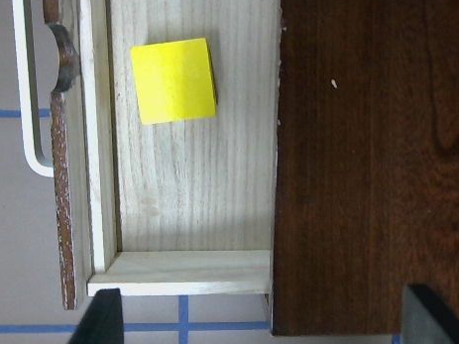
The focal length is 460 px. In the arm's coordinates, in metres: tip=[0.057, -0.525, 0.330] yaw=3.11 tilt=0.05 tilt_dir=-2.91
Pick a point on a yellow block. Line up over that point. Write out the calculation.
Yellow block: pixel (172, 70)
Where the gripper would land: (229, 180)
Offset right in the image ≈ -0.039 m
Offset up in the image ≈ 0.084 m
Image right, in the arm's axes = (cos(yaw), sin(yaw)) = (cos(3.11), sin(3.11)) = (-1.000, 0.032)
Image up, in the arm's axes = (-sin(yaw), cos(yaw)) = (-0.032, -1.000)
Move = offset right * image right + offset up * image up = -0.039 * (-1.000, 0.032) + 0.084 * (-0.032, -1.000) = (0.036, -0.085) m
New position = tip + move = (0.057, -0.525) + (0.036, -0.085) = (0.093, -0.610) m
Distance to move = sqrt(0.036^2 + (-0.085)^2) = 0.092 m
Lined up before the move (within 0.02 m)? 0.092 >= 0.02, so no
